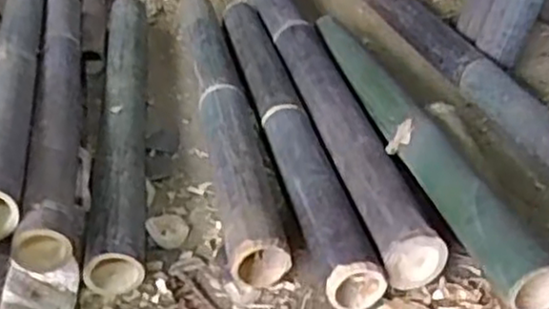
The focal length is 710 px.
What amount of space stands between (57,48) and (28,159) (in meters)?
0.300

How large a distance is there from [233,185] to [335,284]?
6.74 inches

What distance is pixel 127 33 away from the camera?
1.115 metres

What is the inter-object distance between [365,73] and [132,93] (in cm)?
32.1

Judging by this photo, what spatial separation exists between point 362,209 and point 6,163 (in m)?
0.376

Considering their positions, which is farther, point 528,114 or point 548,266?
point 528,114

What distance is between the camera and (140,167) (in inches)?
35.44

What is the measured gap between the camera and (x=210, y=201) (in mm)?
890

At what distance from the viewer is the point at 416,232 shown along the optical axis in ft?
2.397

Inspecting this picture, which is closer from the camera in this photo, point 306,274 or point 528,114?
point 306,274

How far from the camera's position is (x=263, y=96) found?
38.09 inches

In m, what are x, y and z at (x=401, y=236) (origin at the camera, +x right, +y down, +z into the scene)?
(0.132, 0.085, 0.734)

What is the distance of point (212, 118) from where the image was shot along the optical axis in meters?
0.942

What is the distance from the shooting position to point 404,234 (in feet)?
2.405

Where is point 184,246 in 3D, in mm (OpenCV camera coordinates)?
(-104, 107, 834)

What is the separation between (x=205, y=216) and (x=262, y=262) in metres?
0.127

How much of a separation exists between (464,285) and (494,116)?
291 millimetres

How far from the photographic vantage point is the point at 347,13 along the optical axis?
50.10 inches

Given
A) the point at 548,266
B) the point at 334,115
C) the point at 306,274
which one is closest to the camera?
the point at 548,266

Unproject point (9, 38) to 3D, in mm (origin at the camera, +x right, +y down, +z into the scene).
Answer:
(-357, -156, 981)

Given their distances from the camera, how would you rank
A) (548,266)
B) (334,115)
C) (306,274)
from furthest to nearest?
(334,115) → (306,274) → (548,266)

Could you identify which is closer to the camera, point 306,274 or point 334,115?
point 306,274

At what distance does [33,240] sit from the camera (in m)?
0.690
